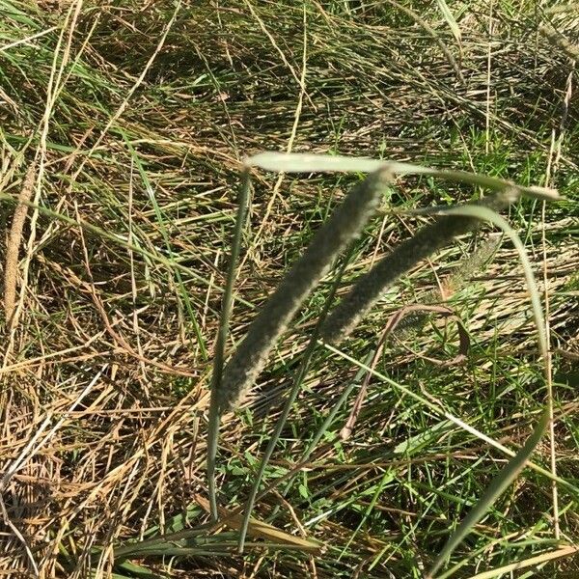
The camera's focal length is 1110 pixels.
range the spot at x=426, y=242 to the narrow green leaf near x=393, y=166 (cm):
6
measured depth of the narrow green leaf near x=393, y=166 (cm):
35
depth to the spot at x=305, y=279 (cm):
38
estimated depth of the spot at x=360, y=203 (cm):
35
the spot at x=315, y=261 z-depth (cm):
37
